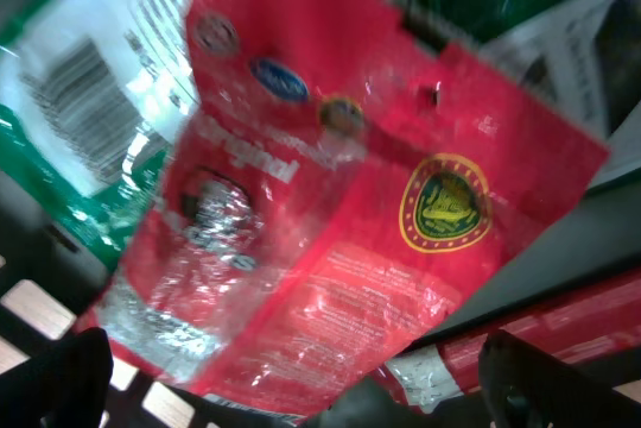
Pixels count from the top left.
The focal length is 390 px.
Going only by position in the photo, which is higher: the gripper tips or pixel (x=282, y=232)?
In the photo, pixel (x=282, y=232) appears higher than the gripper tips.
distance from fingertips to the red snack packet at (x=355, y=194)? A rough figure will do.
I'd put it at 4 centimetres.
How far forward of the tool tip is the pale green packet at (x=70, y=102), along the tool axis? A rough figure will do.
About 5 centimetres along the axis.
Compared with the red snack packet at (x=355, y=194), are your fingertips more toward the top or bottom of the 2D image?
The fingertips are closer to the bottom edge than the red snack packet at (x=355, y=194).
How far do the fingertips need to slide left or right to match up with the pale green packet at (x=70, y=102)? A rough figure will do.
Probably 7 centimetres to the left.
